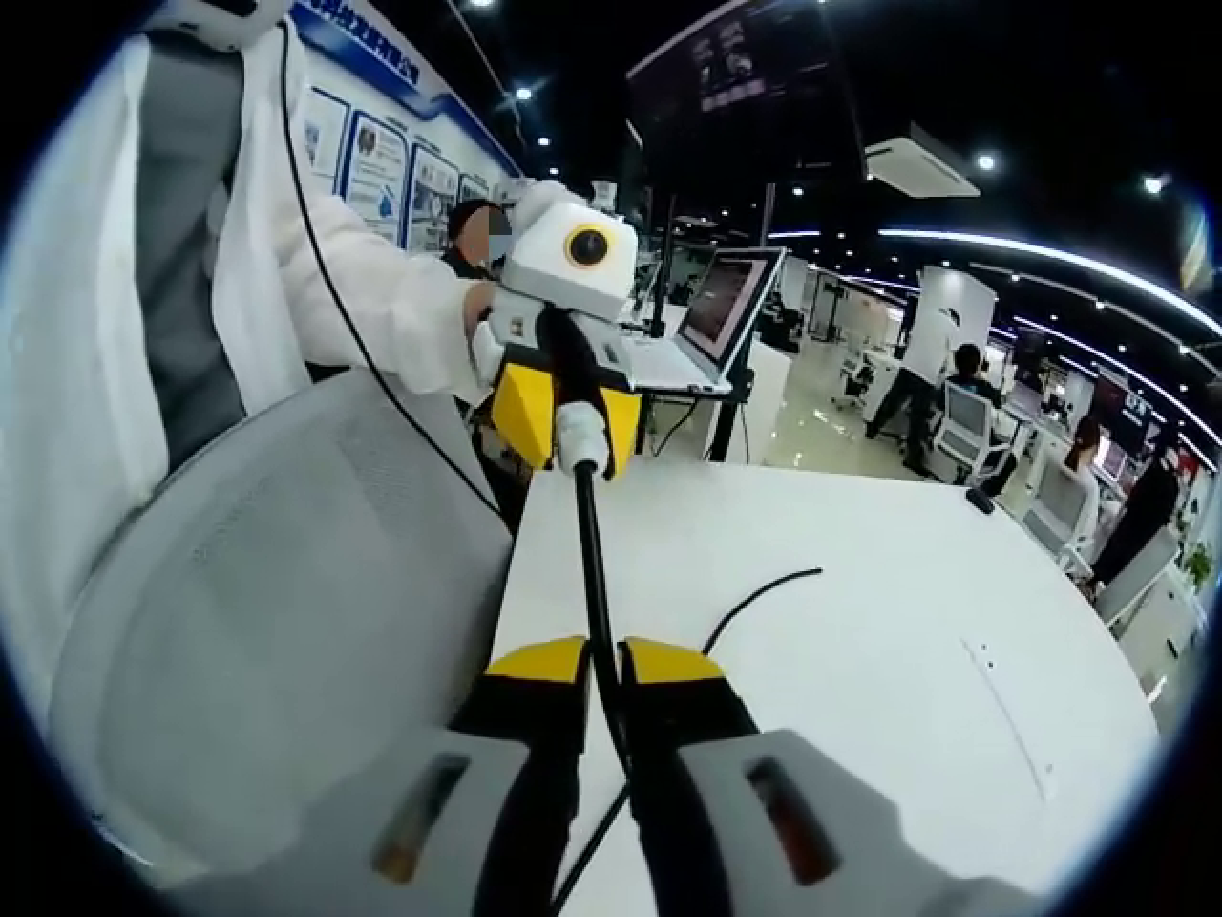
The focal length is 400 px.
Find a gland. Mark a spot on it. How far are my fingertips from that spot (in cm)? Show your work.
Where the fingertips would meet: at (622, 643), depth ≈ 12.5 cm
Gland: at (581, 442), depth ≈ 15.3 cm
Forward = object depth - fingertip depth = 15.3 - 12.5 = 2.8 cm
Right of the fingertips ≈ -1.5 cm
Down from the fingertips ≈ -6.8 cm
Total distance = sqrt(forward^2 + right^2 + down^2) = sqrt(2.8^2 + (-1.5)^2 + (-6.8)^2) = 7.5 cm
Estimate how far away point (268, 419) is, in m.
0.179
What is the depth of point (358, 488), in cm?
24.9
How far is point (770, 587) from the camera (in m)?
0.427
